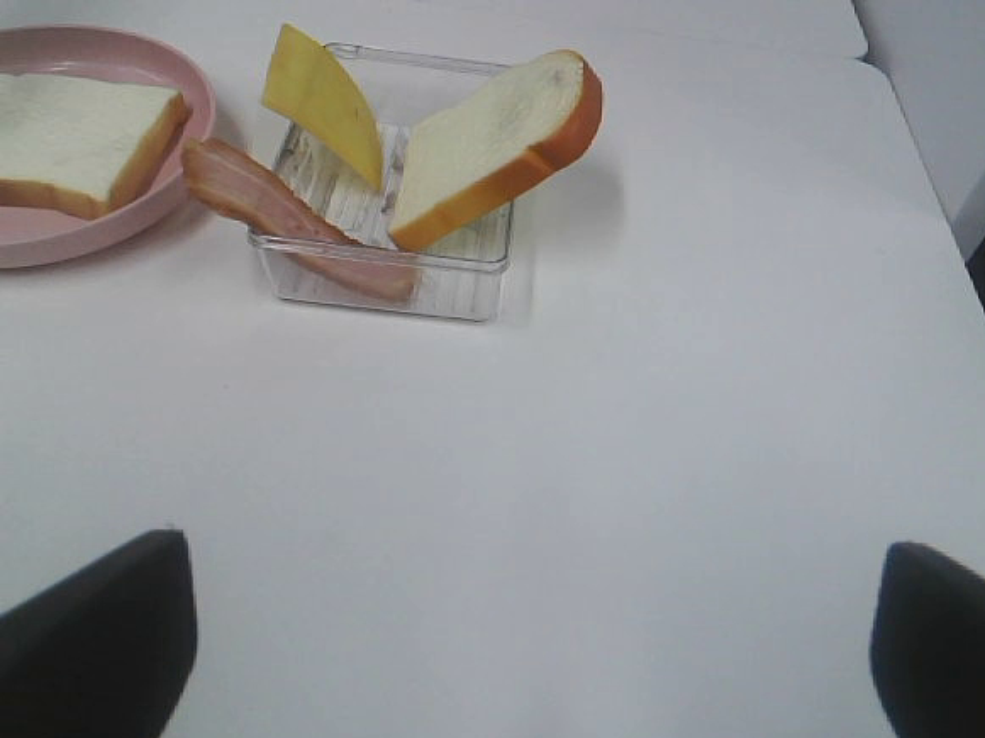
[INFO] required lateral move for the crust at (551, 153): Right.
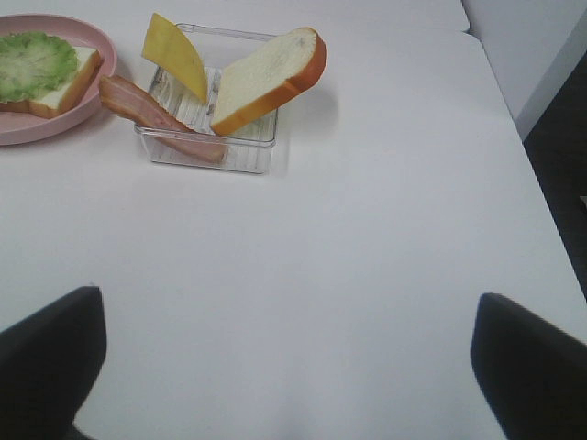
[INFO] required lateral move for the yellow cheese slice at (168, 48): Left.
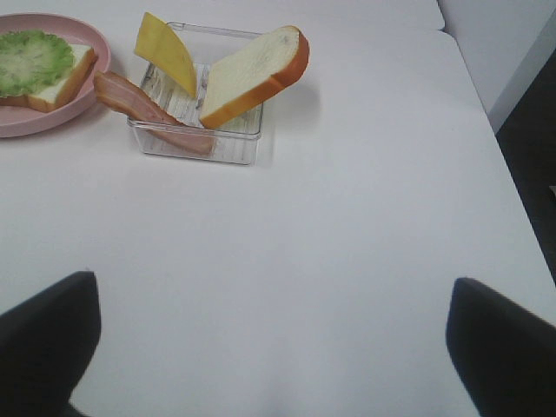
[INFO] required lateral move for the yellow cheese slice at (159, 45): Left.
